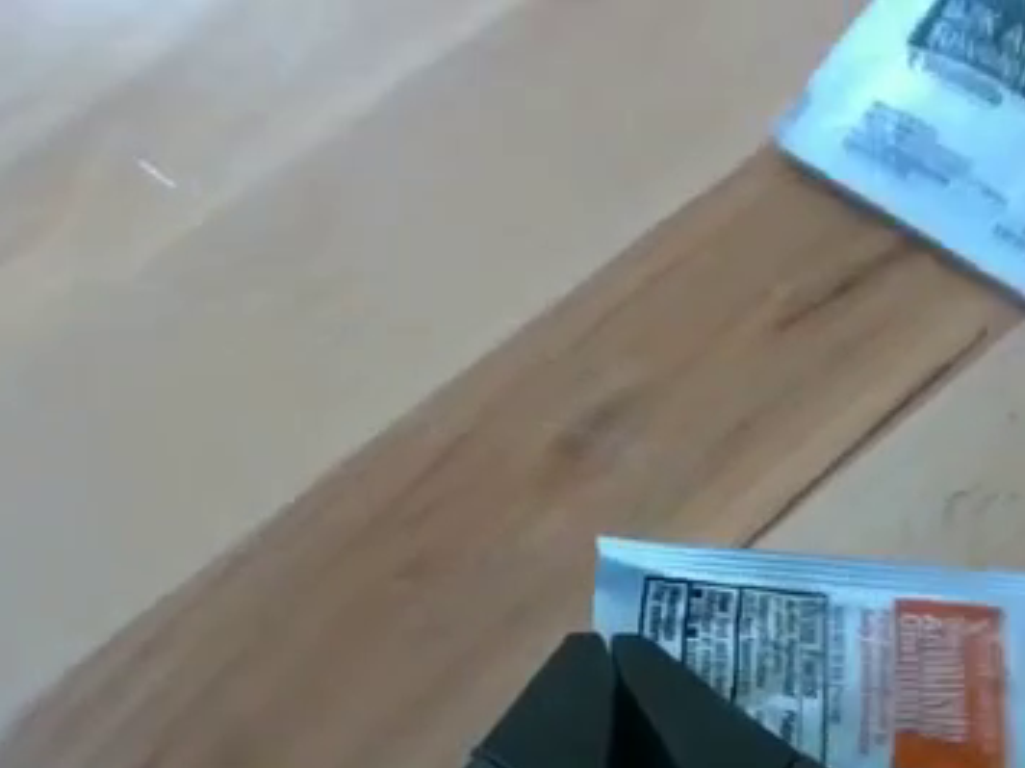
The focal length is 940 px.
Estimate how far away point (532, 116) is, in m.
0.155
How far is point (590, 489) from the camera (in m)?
0.137
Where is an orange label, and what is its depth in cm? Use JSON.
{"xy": [945, 653], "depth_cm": 12.7}
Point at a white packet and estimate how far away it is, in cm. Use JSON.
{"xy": [1009, 111], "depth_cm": 14.5}
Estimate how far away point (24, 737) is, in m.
0.127
